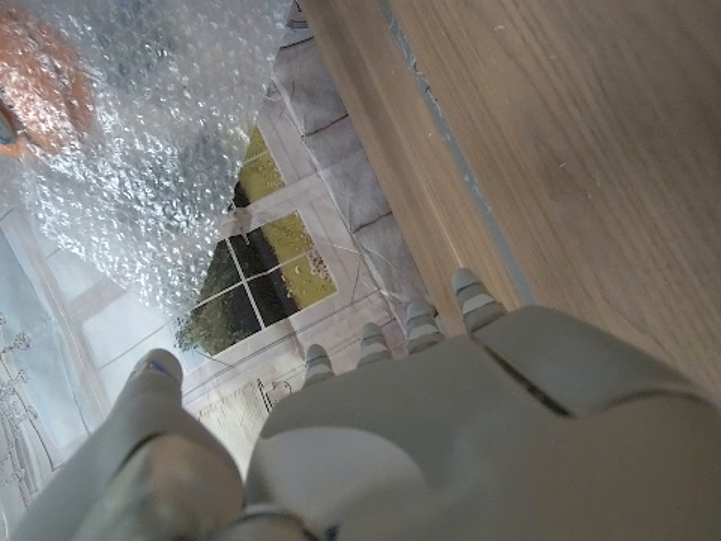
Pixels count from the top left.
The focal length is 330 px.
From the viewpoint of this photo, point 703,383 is 179 millimeters away.
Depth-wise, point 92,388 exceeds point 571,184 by 286 millimeters.
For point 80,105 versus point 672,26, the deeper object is point 80,105.
